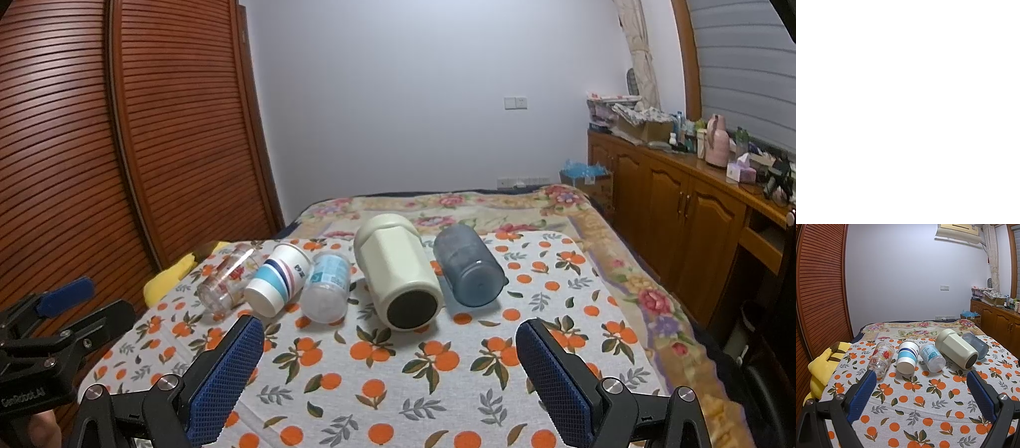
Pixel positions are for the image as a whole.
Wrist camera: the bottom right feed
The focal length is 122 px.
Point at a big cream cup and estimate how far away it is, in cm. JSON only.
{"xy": [956, 352], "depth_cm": 34.7}
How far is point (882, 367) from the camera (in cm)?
30.7
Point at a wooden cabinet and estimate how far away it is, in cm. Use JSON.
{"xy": [1012, 329], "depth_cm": 129.2}
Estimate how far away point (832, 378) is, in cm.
28.5
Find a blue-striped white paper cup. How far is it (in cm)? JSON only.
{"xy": [907, 357], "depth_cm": 32.8}
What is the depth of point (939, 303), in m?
2.284
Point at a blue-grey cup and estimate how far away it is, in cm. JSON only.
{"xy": [976, 345], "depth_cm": 39.2}
